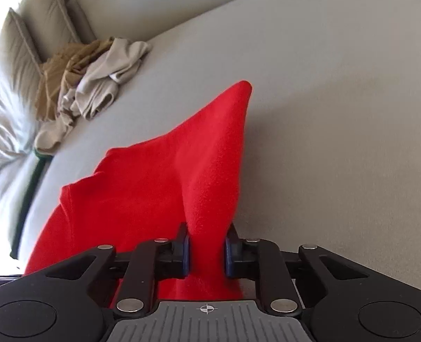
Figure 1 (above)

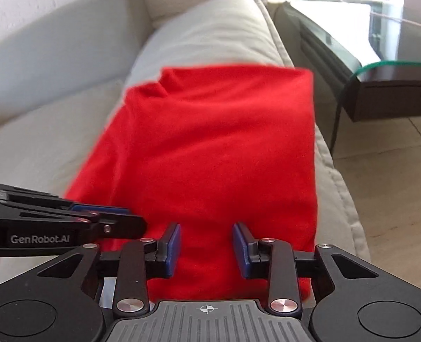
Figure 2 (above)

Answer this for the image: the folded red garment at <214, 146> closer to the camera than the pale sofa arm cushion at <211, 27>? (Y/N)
Y.
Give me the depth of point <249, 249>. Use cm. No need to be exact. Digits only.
10
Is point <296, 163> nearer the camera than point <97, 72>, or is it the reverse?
point <296, 163>
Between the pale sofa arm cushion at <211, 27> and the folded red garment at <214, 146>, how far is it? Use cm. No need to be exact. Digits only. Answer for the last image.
32
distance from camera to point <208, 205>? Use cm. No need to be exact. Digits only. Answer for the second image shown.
18
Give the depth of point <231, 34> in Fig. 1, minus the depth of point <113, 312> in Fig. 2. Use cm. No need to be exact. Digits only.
28
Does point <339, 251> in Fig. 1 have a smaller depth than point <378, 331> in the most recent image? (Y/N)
N.
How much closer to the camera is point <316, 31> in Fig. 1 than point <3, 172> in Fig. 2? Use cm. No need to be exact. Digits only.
21
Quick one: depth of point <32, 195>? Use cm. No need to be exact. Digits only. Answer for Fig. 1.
52
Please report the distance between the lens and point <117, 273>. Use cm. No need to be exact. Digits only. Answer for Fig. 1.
8
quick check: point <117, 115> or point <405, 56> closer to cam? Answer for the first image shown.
point <405, 56>
